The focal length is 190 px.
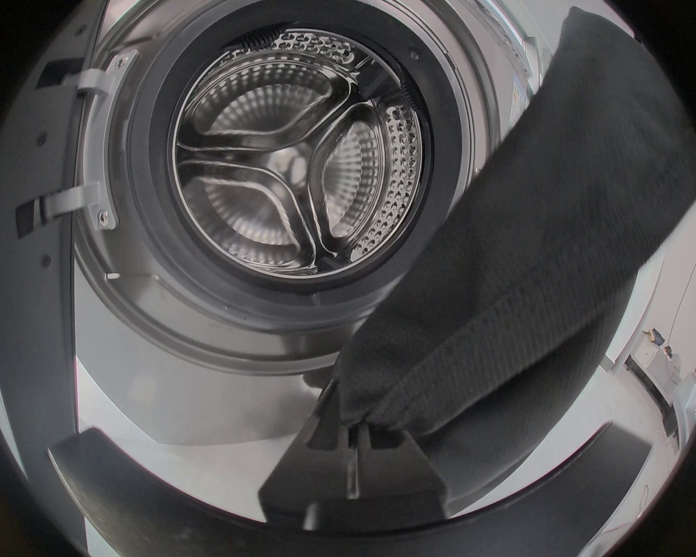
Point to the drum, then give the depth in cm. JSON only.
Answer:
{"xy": [290, 152], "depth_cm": 32.5}

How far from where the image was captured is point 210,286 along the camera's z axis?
0.128 m

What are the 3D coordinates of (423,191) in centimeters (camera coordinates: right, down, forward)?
(10.5, -12.0, 23.6)

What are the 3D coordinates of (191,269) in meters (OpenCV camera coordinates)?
(-0.117, -0.006, 0.117)

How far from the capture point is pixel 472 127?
0.154 m

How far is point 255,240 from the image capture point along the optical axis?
39.2 centimetres

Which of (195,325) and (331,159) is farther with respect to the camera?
(331,159)

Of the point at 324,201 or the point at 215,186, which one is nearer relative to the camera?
the point at 215,186

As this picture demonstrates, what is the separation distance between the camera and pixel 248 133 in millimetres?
281

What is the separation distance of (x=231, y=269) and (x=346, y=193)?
0.359m

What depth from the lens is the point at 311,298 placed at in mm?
210

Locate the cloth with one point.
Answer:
[522,275]

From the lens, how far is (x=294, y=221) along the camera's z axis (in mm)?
406

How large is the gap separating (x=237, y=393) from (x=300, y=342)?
10.3cm

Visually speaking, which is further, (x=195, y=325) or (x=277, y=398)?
(x=277, y=398)

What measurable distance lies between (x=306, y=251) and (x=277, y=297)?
0.959 feet

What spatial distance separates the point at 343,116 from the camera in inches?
13.46

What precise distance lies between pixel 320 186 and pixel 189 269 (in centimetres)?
34.2

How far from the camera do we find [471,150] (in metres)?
0.169
